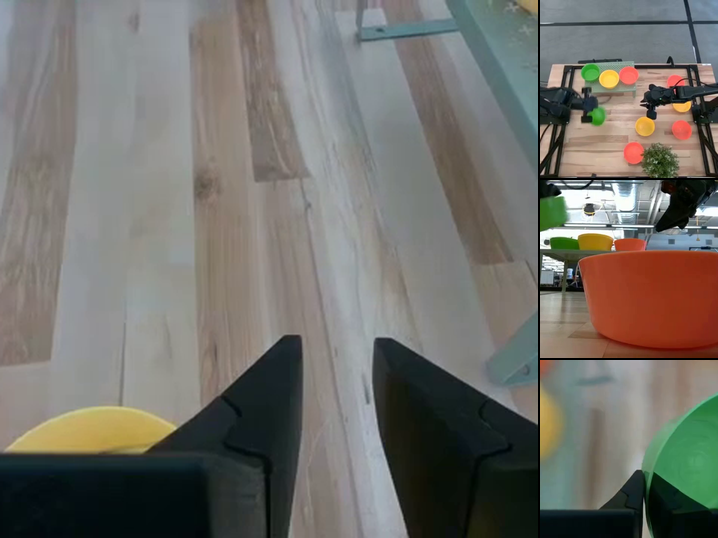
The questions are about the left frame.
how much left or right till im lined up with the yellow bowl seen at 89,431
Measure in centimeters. left: 10.9 centimeters
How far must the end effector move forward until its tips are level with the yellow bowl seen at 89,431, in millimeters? about 94 millimeters
